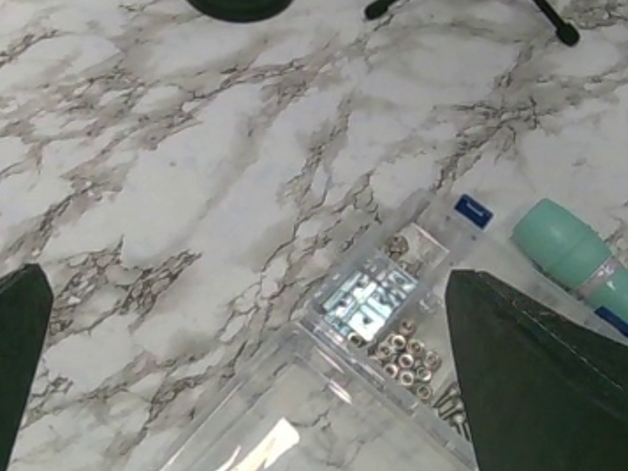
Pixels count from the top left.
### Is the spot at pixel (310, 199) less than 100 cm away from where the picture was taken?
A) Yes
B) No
A

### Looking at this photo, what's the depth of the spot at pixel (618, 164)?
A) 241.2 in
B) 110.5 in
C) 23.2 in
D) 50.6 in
C

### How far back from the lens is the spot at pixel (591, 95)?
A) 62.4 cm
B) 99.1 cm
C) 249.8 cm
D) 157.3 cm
A

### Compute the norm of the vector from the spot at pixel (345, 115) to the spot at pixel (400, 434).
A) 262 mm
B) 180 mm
A

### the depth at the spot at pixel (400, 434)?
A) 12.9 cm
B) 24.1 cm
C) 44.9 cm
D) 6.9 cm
C

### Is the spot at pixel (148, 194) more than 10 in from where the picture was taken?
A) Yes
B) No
A

